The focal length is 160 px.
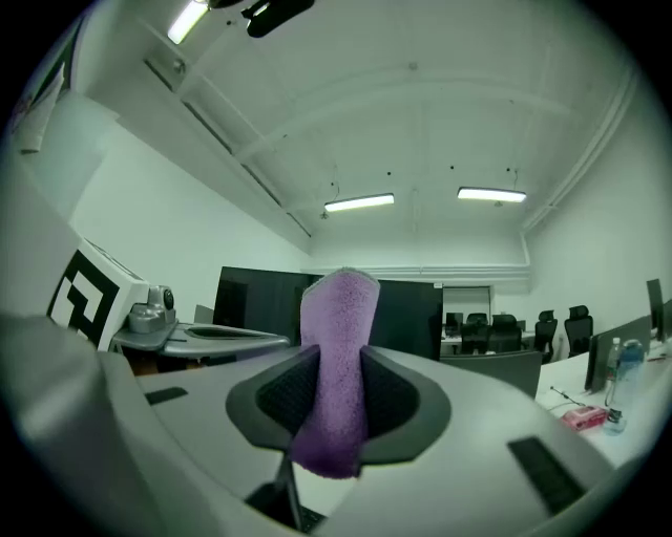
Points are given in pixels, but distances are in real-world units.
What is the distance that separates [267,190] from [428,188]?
320.3 cm

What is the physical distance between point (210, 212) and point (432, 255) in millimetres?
3978

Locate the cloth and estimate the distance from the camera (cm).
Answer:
(336, 346), 9.9 cm

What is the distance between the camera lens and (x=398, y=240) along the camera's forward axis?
132.30 inches

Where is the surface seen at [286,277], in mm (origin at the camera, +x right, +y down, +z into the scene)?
(-136, 23, 387)

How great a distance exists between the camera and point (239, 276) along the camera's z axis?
40.0cm

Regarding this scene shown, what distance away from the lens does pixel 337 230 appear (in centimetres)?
407.3

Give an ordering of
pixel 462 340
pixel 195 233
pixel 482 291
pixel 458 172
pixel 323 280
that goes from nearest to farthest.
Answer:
1. pixel 323 280
2. pixel 195 233
3. pixel 462 340
4. pixel 458 172
5. pixel 482 291

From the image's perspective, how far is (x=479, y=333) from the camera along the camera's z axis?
173.7 centimetres

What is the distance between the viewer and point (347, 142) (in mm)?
2025

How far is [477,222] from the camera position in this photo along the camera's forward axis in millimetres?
2712

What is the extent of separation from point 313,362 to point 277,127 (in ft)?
9.165

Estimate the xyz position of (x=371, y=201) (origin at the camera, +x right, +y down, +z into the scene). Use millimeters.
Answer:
(500, -1066, 2396)

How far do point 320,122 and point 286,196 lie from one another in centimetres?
187.9

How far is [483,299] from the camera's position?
8.960 ft

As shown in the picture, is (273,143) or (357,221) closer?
(273,143)

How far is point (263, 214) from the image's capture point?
2868 millimetres

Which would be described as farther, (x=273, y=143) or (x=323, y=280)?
(x=273, y=143)
